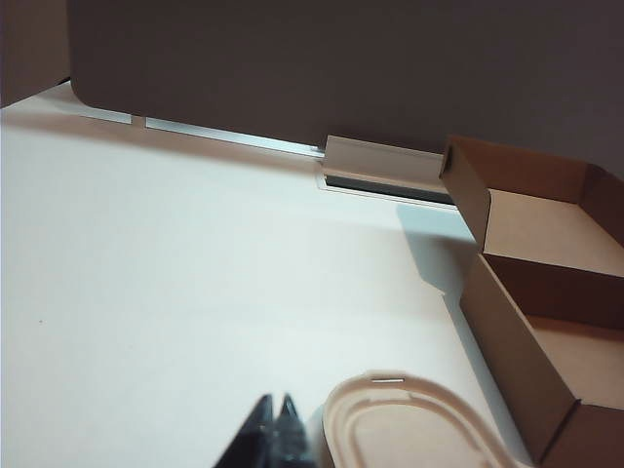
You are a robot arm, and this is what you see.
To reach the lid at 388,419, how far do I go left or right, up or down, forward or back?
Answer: I'd say 2.2 inches to the right, 7.1 inches down and 5.6 inches forward.
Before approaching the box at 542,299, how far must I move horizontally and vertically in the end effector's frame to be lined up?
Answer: The alignment correction needed for the box at 542,299 in the end effector's frame is 9.2 inches to the right and 7.9 inches down.
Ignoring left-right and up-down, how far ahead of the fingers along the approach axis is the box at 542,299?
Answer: 12.0 inches or so.
